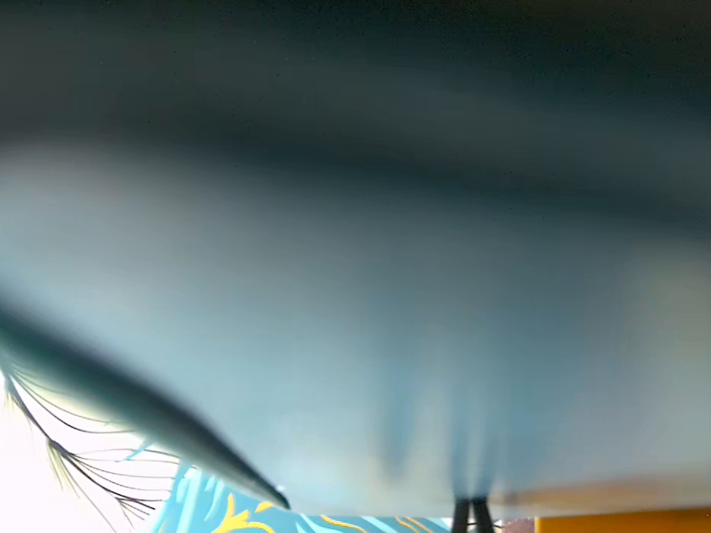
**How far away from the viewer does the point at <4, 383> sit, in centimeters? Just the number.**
71.0

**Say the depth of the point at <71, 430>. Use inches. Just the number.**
27.2

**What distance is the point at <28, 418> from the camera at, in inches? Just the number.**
27.4

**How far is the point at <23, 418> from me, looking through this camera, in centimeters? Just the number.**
69.5

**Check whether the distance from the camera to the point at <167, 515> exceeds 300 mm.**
Yes.

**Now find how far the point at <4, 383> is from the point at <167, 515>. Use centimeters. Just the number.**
25.1

